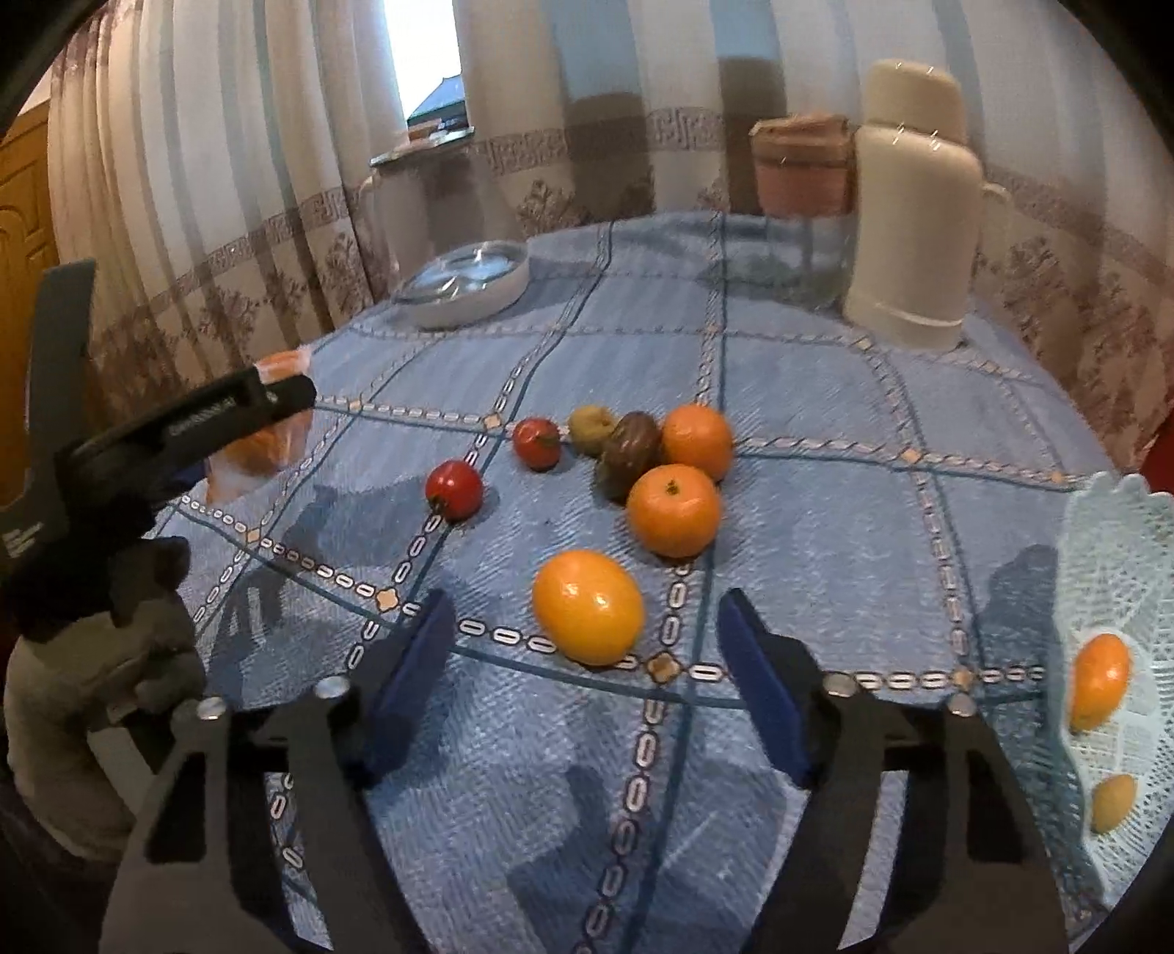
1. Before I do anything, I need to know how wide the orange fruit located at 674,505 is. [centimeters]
3.9 centimetres
